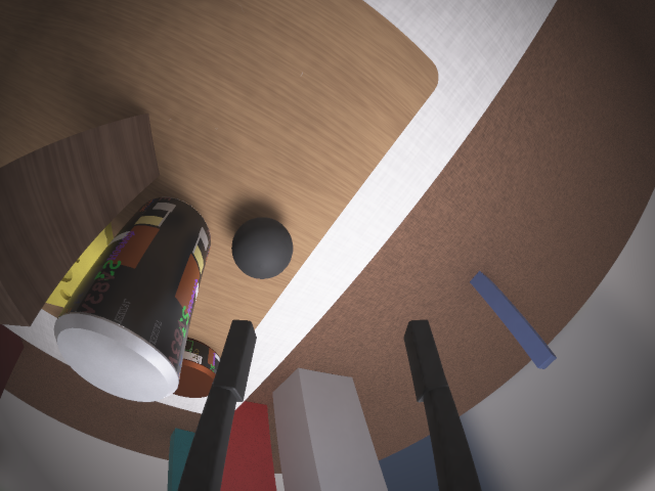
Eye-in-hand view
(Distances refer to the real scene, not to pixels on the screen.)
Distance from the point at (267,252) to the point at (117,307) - 10 cm
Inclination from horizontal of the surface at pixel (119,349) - 1 deg
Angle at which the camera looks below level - 56 deg
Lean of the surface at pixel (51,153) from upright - 0 deg
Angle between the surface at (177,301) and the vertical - 0 deg
